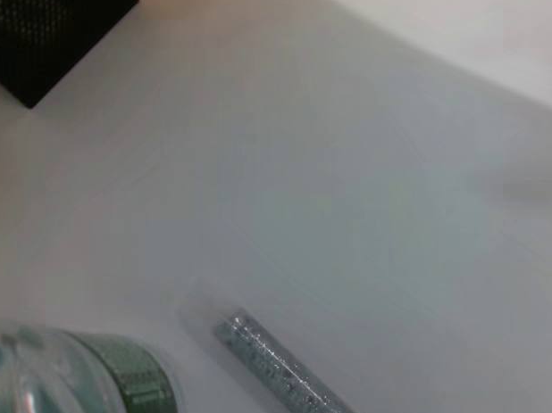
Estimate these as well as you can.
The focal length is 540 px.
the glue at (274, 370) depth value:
0.202 meters
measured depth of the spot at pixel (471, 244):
0.213 meters
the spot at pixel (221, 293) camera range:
0.210 meters
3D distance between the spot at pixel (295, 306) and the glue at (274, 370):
0.025 meters
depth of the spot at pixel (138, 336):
0.207 meters
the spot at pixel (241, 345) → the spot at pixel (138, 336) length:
0.040 meters
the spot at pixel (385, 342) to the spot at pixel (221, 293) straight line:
0.064 meters
